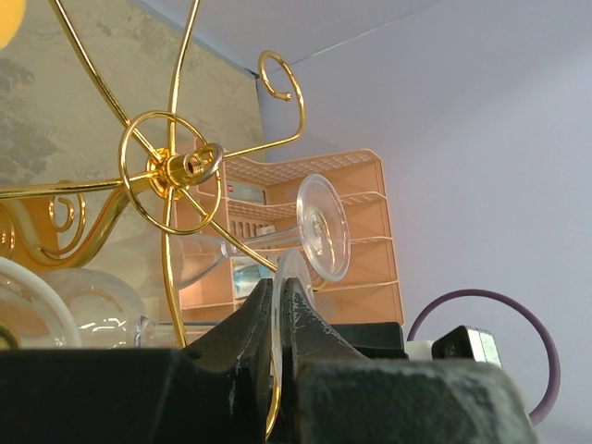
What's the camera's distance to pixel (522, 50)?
66.9 cm.
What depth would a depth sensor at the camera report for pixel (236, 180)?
65.6 cm.
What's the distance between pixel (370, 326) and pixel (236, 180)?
45.4 cm.
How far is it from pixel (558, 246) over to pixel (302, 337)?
74.4 cm.
